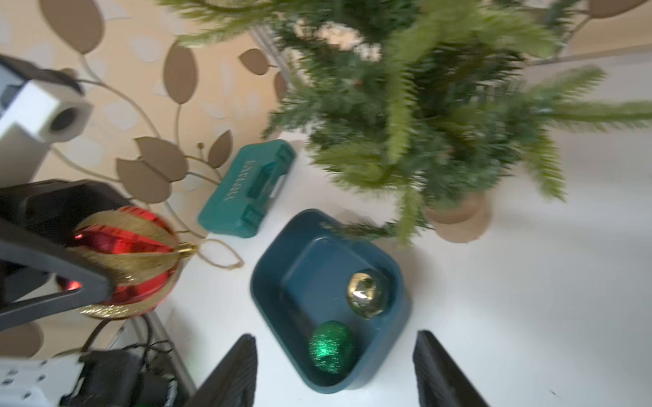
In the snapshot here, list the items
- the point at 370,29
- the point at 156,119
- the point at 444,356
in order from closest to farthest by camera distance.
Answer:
the point at 444,356
the point at 370,29
the point at 156,119

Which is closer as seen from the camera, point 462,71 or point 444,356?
point 444,356

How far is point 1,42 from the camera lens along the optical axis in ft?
1.646

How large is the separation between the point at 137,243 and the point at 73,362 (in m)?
0.379

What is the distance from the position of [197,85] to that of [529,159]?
0.790 m

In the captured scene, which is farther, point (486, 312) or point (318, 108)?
point (486, 312)

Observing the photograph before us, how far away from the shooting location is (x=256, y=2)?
0.175 meters

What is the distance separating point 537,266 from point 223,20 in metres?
0.373

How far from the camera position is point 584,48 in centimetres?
43.0

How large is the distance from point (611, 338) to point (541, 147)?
202mm

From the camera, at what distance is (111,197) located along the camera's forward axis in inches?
9.86

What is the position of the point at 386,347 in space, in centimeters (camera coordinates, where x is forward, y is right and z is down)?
(34.1, 7.3, 16.2)

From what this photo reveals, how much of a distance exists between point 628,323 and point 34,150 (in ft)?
1.676

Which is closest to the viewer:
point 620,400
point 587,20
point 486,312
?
point 620,400

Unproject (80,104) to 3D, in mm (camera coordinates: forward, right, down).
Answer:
(204, -182, -69)

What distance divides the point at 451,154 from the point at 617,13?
435 mm

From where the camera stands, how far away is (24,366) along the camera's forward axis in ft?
1.260

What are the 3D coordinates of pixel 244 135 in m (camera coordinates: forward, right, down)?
(0.871, -0.257, -0.202)

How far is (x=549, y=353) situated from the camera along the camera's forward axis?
0.270m

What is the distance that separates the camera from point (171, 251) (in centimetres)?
21.7

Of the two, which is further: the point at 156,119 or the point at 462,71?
the point at 156,119

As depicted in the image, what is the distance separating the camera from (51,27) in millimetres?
539

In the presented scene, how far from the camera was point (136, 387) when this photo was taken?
455 millimetres
